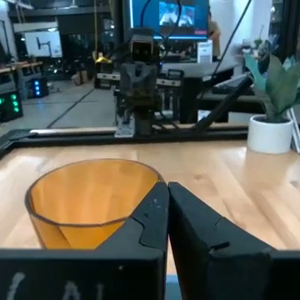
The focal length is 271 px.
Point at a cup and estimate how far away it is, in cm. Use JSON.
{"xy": [90, 193], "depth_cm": 22.0}
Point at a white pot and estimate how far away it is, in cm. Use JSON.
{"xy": [271, 125], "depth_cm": 62.0}
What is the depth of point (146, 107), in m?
0.715
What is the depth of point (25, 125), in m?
3.735
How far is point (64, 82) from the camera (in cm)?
540.4
